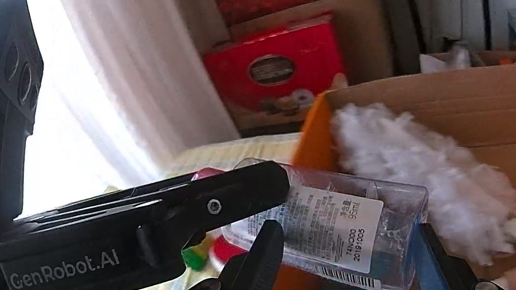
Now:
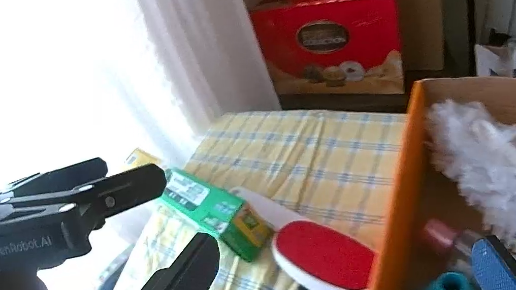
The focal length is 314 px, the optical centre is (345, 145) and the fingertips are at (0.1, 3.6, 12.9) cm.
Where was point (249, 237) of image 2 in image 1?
[196, 251]
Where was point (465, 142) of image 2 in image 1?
[361, 138]
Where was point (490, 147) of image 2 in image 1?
[386, 139]
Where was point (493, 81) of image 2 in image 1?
[397, 81]
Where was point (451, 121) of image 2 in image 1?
[350, 122]
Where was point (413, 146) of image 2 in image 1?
[315, 148]
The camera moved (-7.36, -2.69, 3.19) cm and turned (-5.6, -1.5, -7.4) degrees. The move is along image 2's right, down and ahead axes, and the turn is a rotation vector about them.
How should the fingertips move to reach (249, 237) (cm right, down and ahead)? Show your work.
In image 1: (196, 251)
Lens distortion: too large to triangulate
Depth: about 27.0 cm
Right of the camera: about -8.8 cm
Down from the camera: about 8.4 cm
From the fingertips = (right, down, depth) - fingertips = (-8.8, 8.4, 27.0) - (0.1, 3.6, 12.9) = (-8.9, 4.8, 14.1) cm
Between the fingers? no
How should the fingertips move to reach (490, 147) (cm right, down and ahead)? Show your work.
In image 1: (386, 139)
Lens distortion: too large to triangulate
Depth: about 22.9 cm
Right of the camera: about 11.5 cm
Down from the camera: about 0.2 cm
From the fingertips = (right, down, depth) - fingertips = (11.5, 0.2, 22.9) - (0.1, 3.6, 12.9) = (11.4, -3.4, 10.0) cm
Between the fingers? no
